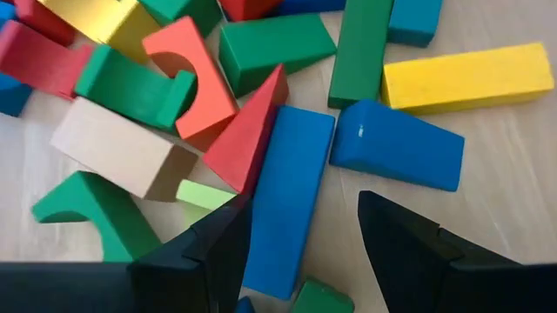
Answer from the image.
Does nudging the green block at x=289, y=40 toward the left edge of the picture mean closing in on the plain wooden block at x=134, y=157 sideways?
Yes.
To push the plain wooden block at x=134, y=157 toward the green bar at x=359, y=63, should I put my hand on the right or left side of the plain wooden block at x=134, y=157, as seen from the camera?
Left.
